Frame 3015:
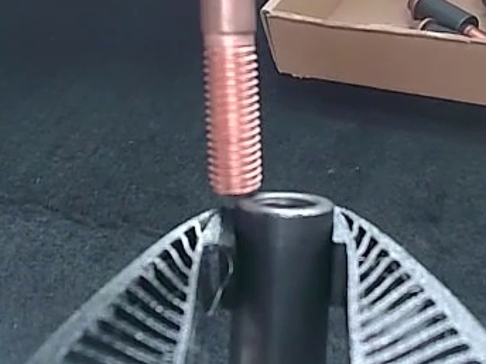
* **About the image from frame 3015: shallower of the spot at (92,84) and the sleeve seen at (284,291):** The sleeve seen at (284,291).
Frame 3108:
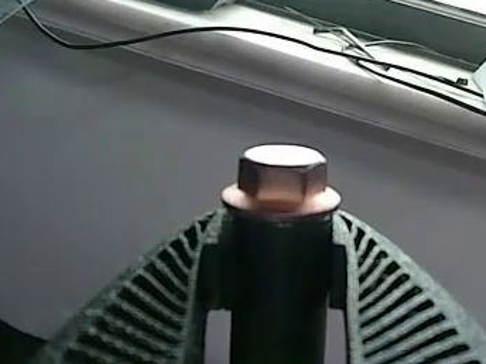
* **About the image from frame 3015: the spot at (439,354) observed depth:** 4 inches.
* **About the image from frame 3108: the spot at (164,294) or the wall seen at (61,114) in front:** The spot at (164,294).
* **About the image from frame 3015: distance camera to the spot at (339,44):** 12 inches.
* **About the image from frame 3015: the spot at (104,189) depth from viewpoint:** 13 inches.
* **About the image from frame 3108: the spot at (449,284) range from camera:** 16 inches.
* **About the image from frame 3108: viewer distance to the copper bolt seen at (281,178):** 5 inches.
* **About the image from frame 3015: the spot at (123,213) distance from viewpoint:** 12 inches.
